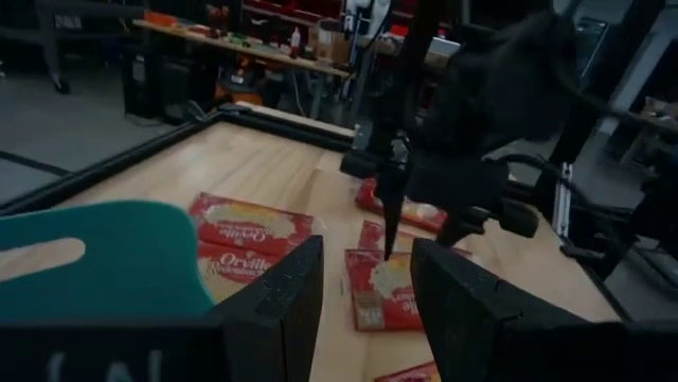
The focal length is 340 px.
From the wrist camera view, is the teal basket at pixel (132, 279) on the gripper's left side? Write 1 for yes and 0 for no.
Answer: 1
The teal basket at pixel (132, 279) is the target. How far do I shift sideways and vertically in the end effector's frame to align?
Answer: left: 6.4 inches / down: 3.4 inches
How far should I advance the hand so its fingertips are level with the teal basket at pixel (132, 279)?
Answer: 4.5 inches
